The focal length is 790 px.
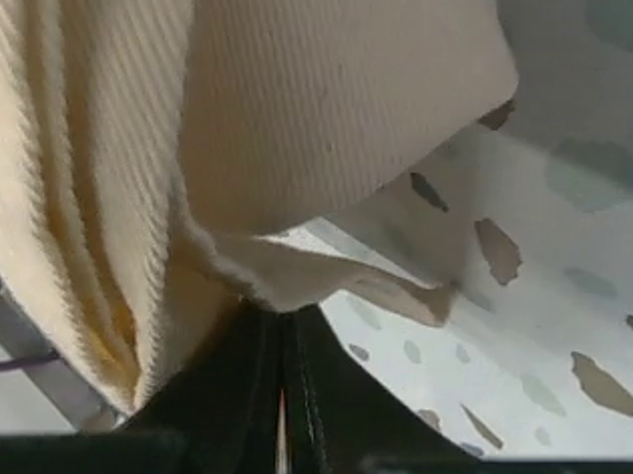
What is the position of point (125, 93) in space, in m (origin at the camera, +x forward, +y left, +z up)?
(0.093, 0.023, 0.017)

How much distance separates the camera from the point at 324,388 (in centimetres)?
9.4

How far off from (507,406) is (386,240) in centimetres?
6.1

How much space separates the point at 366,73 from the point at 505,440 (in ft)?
0.54

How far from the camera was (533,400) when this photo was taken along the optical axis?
21.6 cm

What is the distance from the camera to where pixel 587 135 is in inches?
5.49

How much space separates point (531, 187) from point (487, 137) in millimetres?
13

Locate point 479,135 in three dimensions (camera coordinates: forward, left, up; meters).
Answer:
(0.161, -0.033, 0.021)

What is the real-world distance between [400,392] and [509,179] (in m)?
0.14

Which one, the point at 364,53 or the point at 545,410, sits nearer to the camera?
the point at 364,53

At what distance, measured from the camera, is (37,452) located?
0.111 feet

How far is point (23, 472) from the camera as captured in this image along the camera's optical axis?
33mm

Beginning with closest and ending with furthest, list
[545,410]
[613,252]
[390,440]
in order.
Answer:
1. [390,440]
2. [613,252]
3. [545,410]

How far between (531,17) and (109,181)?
0.250 feet

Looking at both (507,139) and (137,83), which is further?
(507,139)

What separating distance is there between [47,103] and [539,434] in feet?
0.59

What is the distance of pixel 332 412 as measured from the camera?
0.284ft

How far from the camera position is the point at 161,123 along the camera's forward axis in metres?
0.09

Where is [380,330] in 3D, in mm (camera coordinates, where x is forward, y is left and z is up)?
(258, -21, -30)

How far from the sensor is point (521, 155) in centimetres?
15.5

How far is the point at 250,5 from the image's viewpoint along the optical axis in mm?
108

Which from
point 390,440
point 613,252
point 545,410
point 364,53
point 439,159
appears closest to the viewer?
point 390,440

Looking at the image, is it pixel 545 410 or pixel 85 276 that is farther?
pixel 545 410
